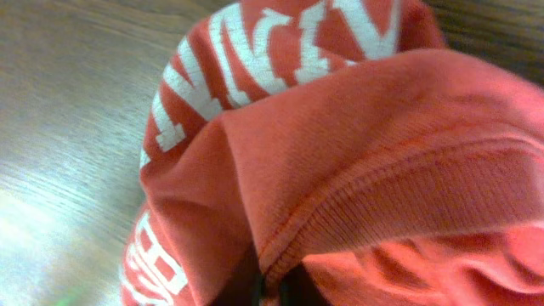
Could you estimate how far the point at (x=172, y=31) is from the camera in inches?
~5.4 inches
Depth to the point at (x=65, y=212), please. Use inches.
~9.2 inches
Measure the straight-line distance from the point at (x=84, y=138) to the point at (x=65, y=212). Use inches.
~3.5 inches
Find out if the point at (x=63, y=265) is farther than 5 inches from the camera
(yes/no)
Yes
